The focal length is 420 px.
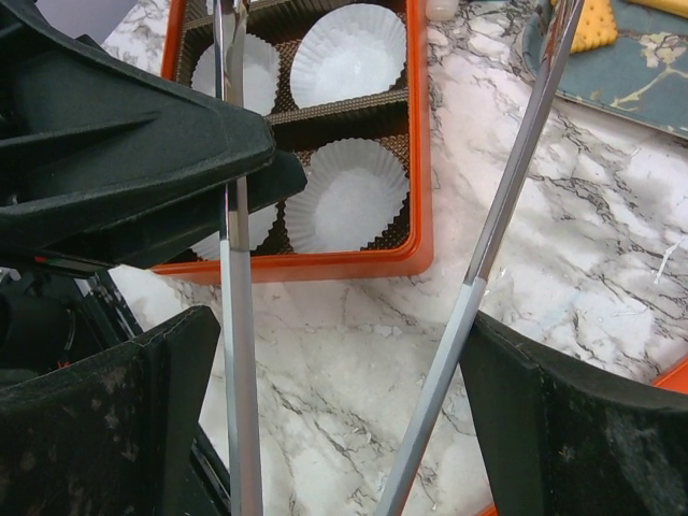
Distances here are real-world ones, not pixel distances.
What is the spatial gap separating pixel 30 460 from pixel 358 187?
0.854 ft

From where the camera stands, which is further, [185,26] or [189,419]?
[185,26]

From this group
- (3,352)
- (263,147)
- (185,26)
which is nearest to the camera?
(263,147)

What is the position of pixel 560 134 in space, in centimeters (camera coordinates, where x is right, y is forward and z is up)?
(13.9, 27.3, 8.2)

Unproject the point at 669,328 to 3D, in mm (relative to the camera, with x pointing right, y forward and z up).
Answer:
(179, 231, -37)

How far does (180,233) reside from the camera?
0.152 m

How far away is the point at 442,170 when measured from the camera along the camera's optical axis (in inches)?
11.64

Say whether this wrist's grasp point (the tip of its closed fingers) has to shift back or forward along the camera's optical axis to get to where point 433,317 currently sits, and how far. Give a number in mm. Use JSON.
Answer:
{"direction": "forward", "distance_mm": 127}

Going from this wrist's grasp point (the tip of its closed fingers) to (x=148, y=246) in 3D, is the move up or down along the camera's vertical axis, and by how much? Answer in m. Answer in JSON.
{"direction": "up", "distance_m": 0.025}

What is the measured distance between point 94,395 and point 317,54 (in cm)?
32.0

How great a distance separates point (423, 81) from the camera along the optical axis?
10.99 inches

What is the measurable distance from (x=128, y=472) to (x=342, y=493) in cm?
20.8

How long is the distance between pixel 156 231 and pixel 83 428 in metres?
0.085

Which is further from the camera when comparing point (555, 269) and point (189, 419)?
point (555, 269)

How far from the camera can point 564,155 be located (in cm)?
26.9

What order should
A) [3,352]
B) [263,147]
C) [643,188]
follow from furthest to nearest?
[3,352], [643,188], [263,147]

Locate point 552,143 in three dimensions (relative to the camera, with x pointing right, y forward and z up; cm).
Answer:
(13.4, 27.4, 7.7)

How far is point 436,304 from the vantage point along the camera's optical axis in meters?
0.277

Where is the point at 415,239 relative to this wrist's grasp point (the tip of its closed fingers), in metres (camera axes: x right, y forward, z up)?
(0.044, 0.087, 0.032)

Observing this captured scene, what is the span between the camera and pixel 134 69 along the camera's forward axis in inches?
4.94

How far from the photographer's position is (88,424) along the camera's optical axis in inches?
3.25

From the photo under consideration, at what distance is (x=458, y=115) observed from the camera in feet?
0.986

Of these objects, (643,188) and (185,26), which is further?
(185,26)

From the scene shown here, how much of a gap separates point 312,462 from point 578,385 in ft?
0.800

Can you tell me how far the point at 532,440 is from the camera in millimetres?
89

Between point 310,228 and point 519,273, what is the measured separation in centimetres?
14.5

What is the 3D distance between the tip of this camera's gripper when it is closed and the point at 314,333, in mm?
158
